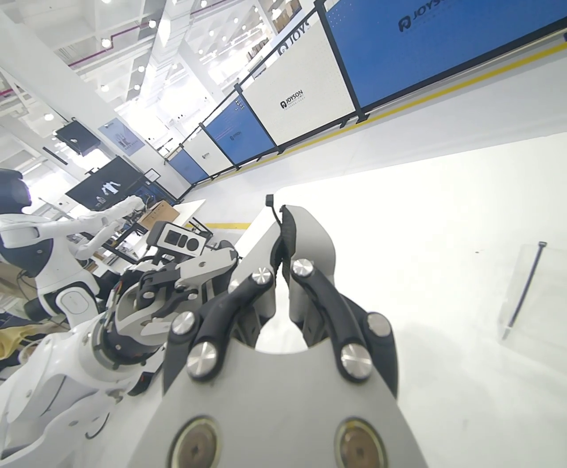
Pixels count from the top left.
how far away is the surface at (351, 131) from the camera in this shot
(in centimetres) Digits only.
231.0
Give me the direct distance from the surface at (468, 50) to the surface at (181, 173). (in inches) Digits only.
207.7
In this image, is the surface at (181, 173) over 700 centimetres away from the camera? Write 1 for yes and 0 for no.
0
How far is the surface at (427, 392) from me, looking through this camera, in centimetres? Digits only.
19.8
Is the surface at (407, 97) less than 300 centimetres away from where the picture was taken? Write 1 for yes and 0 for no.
1
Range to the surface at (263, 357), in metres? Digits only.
0.060
